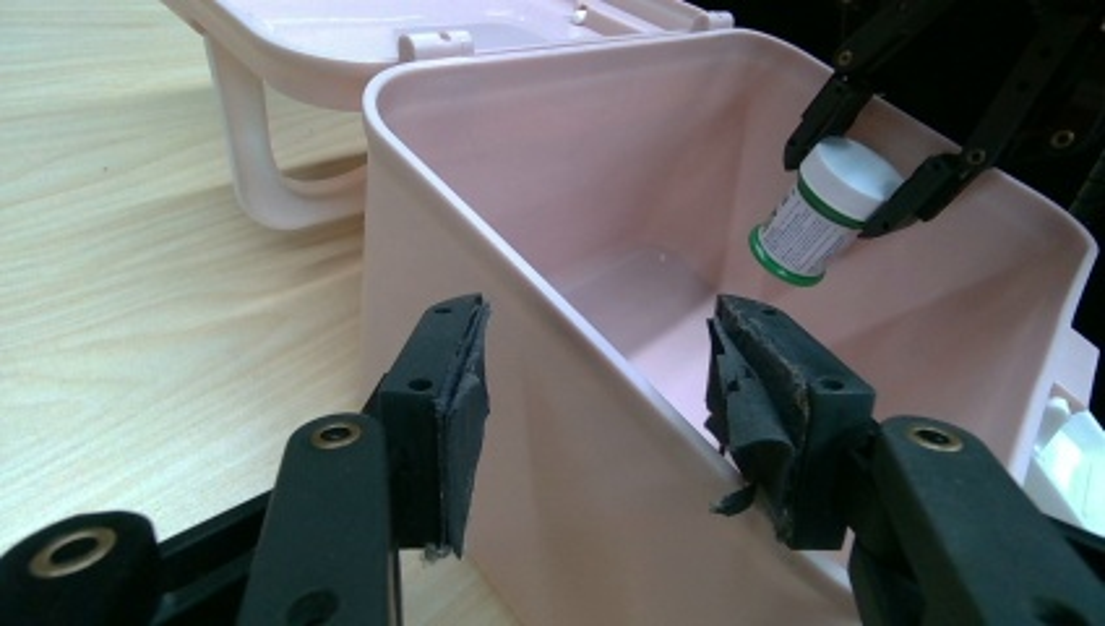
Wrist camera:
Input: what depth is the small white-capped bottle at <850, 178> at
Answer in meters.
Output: around 0.220 meters
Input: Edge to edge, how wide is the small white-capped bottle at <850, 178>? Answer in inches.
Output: around 1.3 inches
